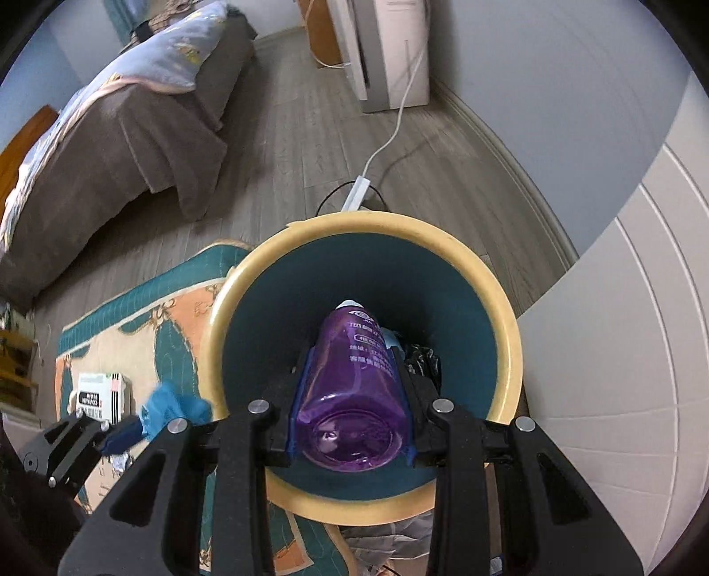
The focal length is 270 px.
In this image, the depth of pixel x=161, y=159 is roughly 0.511 m.
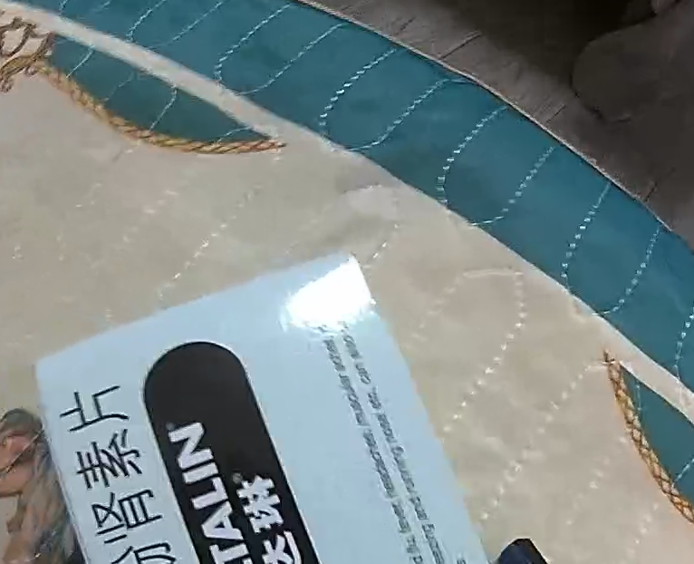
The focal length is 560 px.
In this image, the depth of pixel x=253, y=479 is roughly 0.090 m.
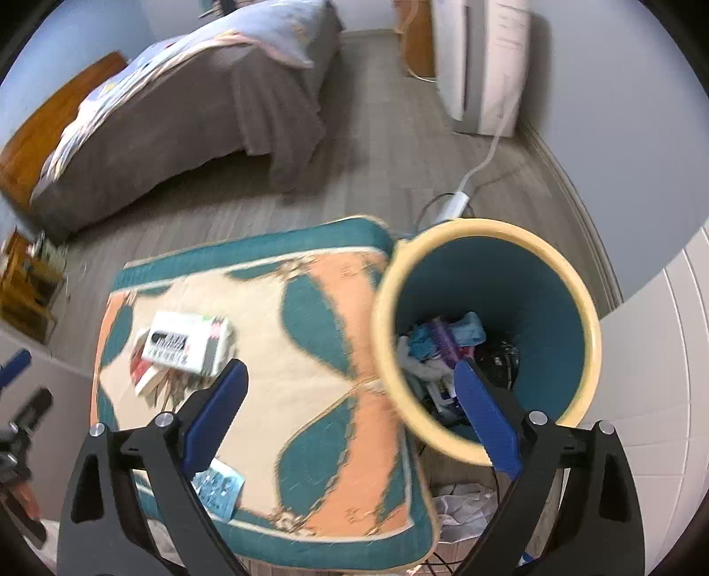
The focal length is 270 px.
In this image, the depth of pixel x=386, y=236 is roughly 0.363 m.
